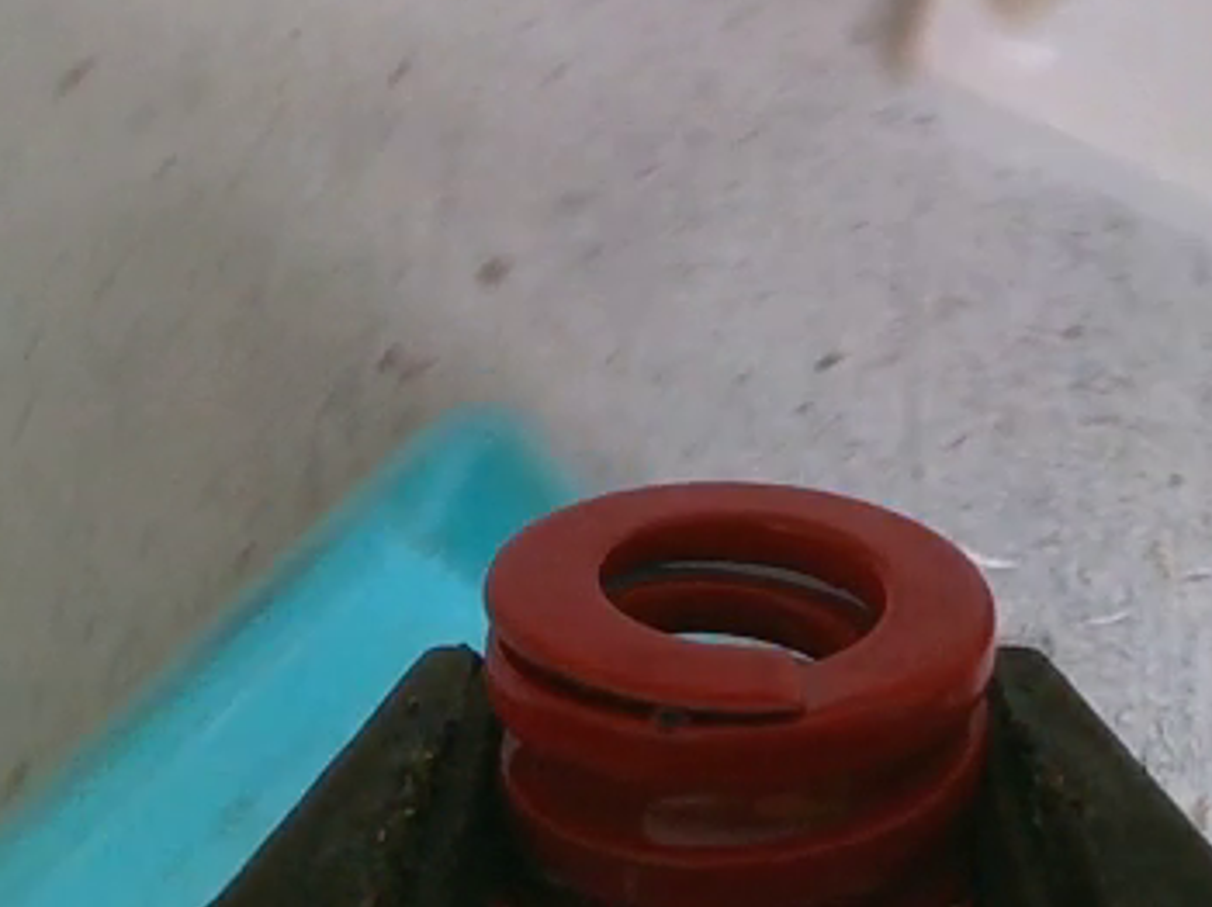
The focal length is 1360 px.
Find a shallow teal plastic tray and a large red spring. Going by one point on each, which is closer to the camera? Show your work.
Shallow teal plastic tray: at (167, 804), depth ~ 20.2 cm
Large red spring: at (735, 669), depth ~ 8.1 cm
Compare the depths: 8.1 < 20.2
Answer: large red spring
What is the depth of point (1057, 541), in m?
0.263
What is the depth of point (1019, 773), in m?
0.079
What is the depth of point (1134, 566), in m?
0.266
